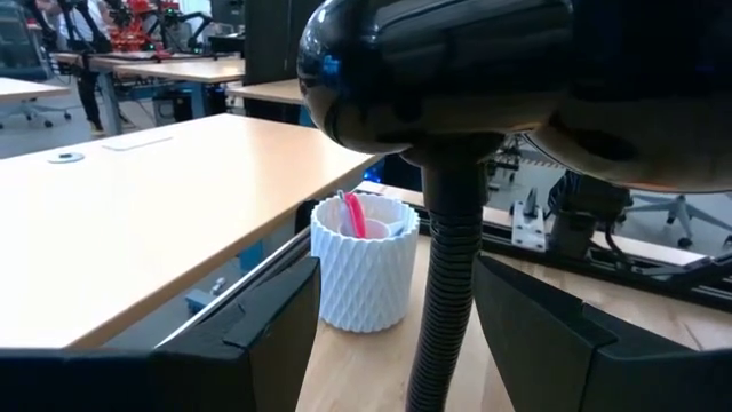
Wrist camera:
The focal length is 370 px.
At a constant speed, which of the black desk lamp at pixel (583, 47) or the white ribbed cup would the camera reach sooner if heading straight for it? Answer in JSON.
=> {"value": "the black desk lamp"}
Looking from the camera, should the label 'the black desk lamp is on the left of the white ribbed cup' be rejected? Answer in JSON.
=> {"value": "yes"}
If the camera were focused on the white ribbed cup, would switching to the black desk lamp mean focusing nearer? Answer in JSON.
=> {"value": "yes"}
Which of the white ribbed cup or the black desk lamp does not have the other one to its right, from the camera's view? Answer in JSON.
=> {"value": "the black desk lamp"}
